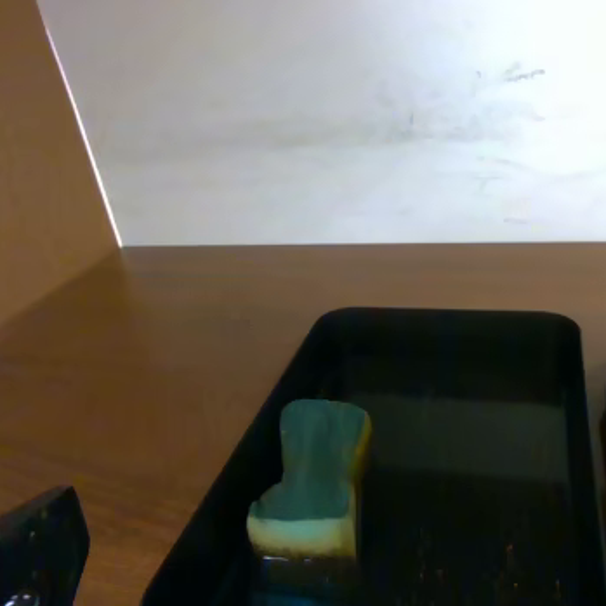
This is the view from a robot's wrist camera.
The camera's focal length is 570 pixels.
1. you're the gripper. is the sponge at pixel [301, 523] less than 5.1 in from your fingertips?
No.
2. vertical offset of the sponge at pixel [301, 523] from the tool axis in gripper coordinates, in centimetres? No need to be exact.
14 cm down.
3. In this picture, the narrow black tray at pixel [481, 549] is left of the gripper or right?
Right.
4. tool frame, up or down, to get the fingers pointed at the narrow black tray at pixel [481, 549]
Down.
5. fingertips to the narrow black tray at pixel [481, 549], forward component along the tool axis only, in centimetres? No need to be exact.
13 cm.
